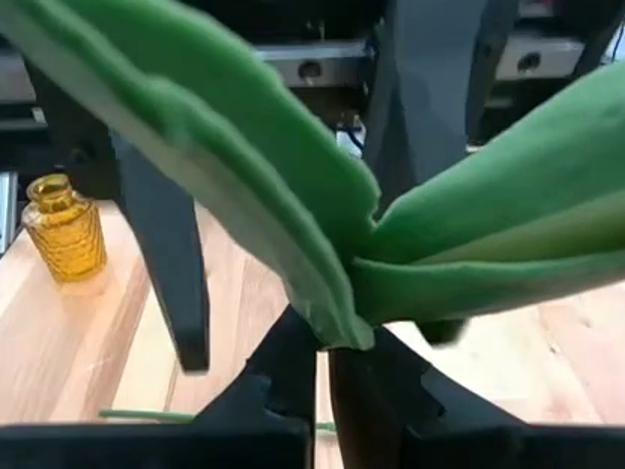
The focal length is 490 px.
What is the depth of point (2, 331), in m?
0.457
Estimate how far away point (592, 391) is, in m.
0.381
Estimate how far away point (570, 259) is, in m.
0.070
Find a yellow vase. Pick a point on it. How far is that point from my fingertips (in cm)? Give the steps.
Where the fingertips would meet: pixel (326, 322), depth ≈ 10.9 cm
Yellow vase: pixel (60, 215), depth ≈ 47.6 cm
Ahead = object depth − fingertip depth = 47.6 − 10.9 = 36.7 cm
Right of the fingertips ≈ -22.5 cm
Down from the fingertips ≈ -4.2 cm
Distance = √(ahead² + right² + down²) = √(36.7² + (-22.5)² + (-4.2)²) = 43.3 cm
